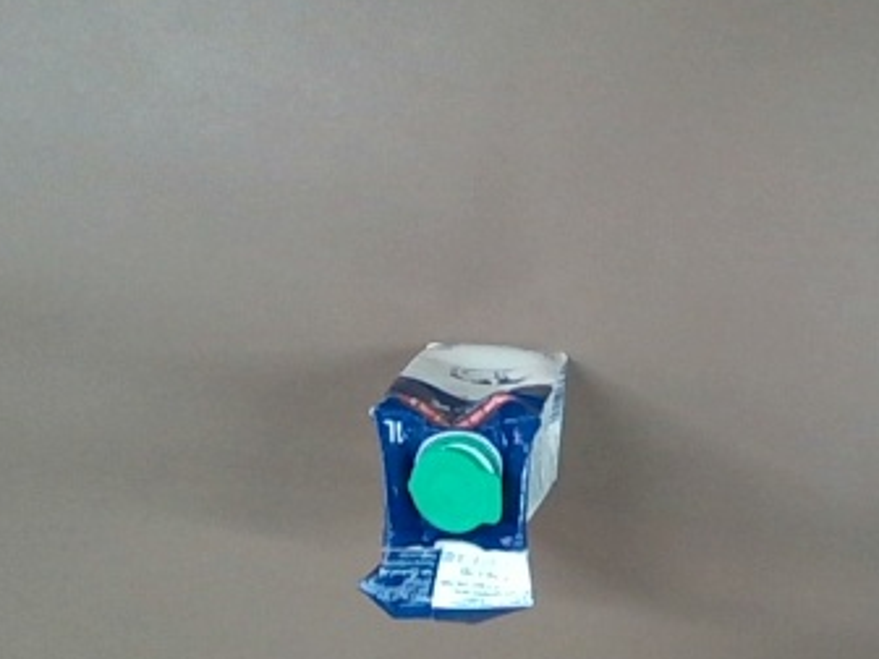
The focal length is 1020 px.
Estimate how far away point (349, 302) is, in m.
0.54
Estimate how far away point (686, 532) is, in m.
0.55
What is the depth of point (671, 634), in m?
0.56
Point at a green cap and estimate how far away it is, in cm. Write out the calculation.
Position in the image: (456, 485)
Edges: (409, 482), (500, 482)
Span in pixels = 500 - 409 = 91 px
Actual span ≈ 3.0 cm
Distance = focal length · actual span / span in pixels = 1020 · 3.0 / 91 = 33.6 cm
